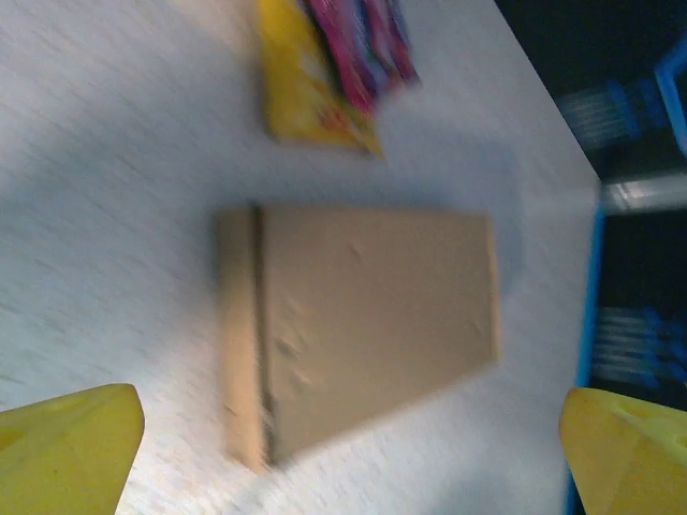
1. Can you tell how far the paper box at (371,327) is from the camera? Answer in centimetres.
About 30.3 centimetres
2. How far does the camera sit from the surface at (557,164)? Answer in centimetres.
About 69.9 centimetres
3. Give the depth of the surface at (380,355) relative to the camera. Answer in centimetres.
About 30.8 centimetres
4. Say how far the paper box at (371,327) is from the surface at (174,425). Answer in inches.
About 5.7 inches
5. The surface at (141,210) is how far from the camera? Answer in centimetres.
About 25.0 centimetres
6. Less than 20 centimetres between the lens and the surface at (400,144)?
Nope
